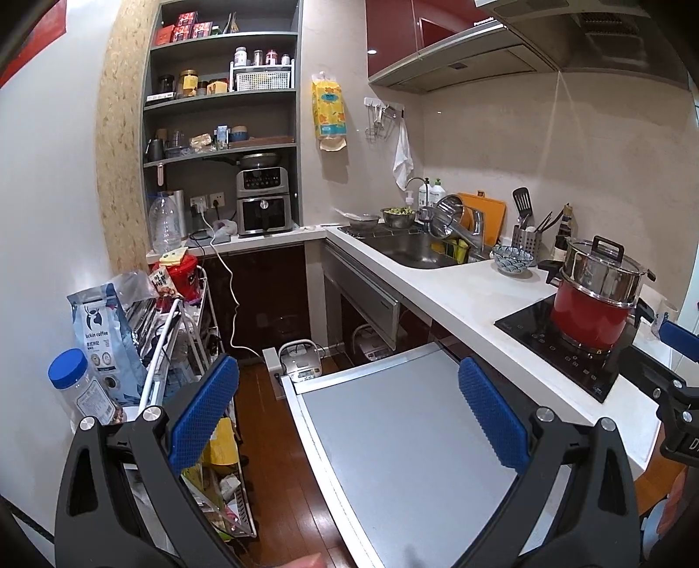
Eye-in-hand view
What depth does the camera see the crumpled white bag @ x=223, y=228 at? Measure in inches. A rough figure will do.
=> Roughly 48 in.
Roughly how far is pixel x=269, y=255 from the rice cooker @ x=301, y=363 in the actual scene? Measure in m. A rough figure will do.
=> Roughly 0.59 m.
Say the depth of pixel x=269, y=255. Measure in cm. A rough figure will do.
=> Roughly 132 cm.
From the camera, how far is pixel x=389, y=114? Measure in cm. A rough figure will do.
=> Roughly 121 cm.
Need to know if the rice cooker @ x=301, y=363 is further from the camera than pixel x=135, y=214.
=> Yes.
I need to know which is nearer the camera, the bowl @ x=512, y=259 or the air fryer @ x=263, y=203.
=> The bowl.
